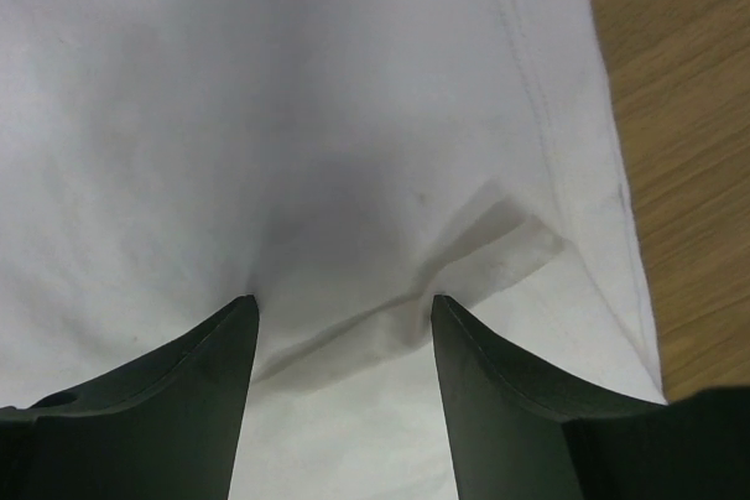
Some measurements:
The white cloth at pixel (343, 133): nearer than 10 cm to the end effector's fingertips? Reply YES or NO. YES.
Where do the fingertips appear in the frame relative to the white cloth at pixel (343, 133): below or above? Below.
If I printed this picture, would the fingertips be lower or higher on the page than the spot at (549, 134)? Lower.
